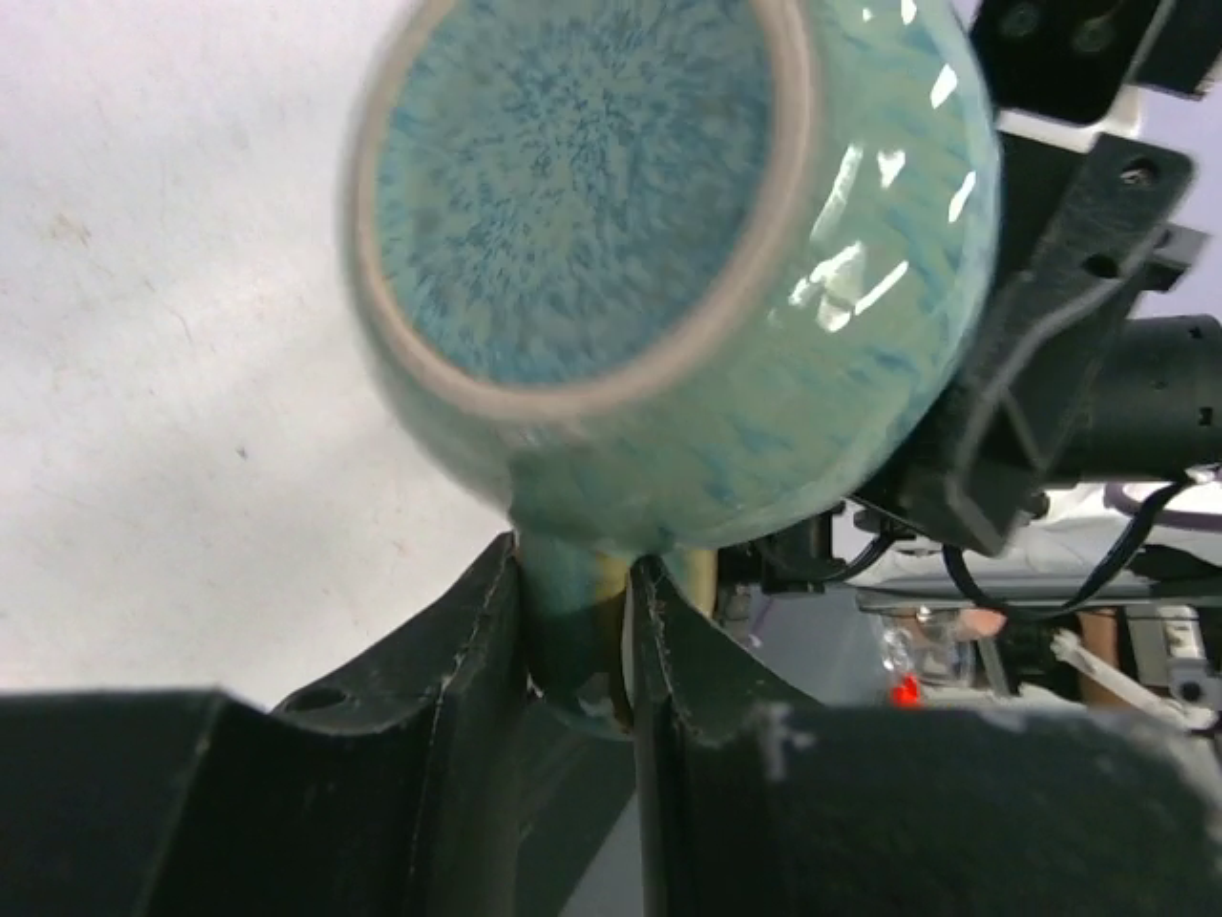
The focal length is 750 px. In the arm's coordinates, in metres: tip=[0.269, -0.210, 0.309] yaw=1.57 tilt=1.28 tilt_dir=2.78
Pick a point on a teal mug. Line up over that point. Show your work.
Teal mug: pixel (673, 243)
Where the gripper would land: (581, 553)
Gap right in the image: about -0.028 m (measured in the arm's xy plane; from this camera angle, the point appears right of the landing spot)
Gap up in the image: about 0.040 m
Image right, in the arm's axes = (cos(yaw), sin(yaw)) = (cos(1.57), sin(1.57)) = (0.001, 1.000)
Image up, in the arm's axes = (-sin(yaw), cos(yaw)) = (-1.000, 0.001)
Move = gap right * image right + gap up * image up = -0.028 * (0.001, 1.000) + 0.040 * (-1.000, 0.001) = (-0.040, -0.028) m
Target = tip + move = (0.269, -0.210) + (-0.040, -0.028) = (0.229, -0.238) m
Distance to move = sqrt((-0.040)^2 + (-0.028)^2) = 0.049 m
Already lined up (within 0.02 m)? 0.049 >= 0.02, so no
